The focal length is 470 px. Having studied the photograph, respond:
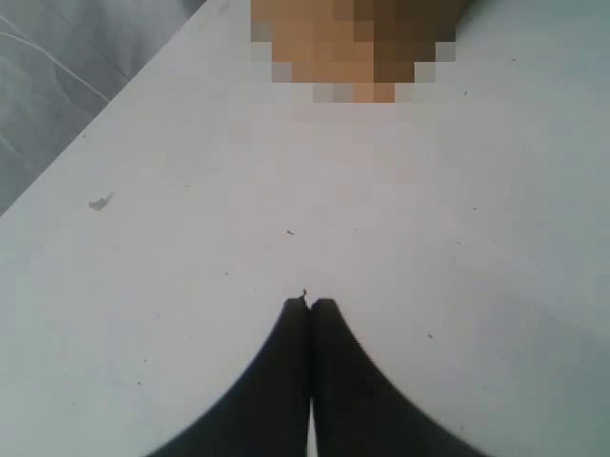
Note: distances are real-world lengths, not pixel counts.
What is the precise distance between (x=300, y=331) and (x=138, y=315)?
0.998 feet

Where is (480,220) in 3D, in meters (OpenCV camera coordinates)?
(0.094, 0.007, 0.250)

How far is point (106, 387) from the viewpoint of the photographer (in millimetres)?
338

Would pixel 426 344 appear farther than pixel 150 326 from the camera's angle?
No

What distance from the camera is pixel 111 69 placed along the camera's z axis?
2.403 feet

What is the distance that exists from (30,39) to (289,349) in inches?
28.82

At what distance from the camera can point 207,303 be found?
1.087 ft

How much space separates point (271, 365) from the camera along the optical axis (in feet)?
0.276

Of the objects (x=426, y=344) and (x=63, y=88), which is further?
(x=63, y=88)

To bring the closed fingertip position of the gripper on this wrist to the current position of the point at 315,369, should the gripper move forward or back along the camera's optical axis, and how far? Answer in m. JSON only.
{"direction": "back", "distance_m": 0.029}

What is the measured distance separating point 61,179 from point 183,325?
0.400 m

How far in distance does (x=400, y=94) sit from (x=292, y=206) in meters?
0.115

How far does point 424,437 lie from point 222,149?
1.325ft

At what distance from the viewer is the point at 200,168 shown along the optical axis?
1.468ft

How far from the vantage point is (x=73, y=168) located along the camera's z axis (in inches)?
24.76

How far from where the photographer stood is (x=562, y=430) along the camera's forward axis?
0.582 feet

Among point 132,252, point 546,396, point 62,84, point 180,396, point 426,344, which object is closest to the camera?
point 546,396

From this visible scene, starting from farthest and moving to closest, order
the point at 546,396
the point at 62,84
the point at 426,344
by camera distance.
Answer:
the point at 62,84
the point at 426,344
the point at 546,396

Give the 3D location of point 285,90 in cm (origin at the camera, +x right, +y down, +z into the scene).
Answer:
(-1.7, -11.0, 44.3)

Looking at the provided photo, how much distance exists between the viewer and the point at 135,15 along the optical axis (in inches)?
28.29

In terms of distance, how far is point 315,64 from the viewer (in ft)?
1.198

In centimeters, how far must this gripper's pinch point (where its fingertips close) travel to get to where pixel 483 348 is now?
12.5

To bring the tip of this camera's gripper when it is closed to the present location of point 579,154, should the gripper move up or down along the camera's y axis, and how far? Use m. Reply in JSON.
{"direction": "up", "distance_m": 0.059}

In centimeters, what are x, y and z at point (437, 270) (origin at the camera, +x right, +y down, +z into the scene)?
(7.0, 3.3, 24.7)

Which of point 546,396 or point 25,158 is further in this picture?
point 25,158

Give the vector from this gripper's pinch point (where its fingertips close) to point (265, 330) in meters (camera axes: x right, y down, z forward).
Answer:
(-0.025, 0.044, 0.168)

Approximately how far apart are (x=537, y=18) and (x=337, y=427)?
1.087 ft
